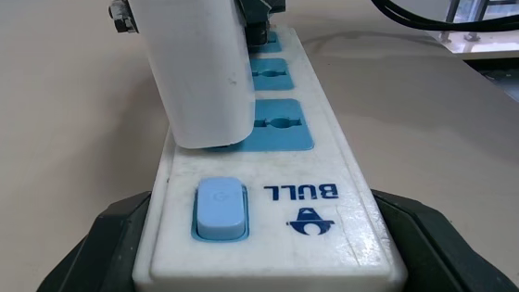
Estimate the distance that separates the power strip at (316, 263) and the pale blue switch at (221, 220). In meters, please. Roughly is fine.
around 0.02 meters
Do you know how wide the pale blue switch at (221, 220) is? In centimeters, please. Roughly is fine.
around 1 centimeter
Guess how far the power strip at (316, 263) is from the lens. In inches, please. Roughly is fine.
around 3 inches
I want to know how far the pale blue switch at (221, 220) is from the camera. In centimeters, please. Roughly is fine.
around 8 centimeters
